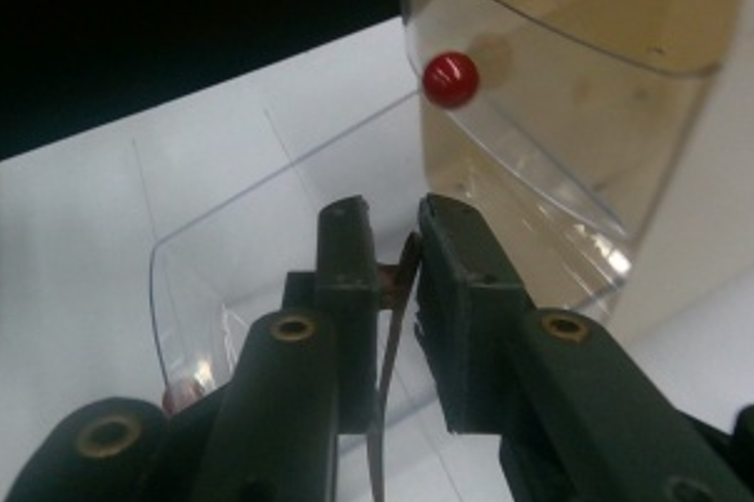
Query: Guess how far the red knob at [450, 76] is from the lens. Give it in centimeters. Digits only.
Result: 16
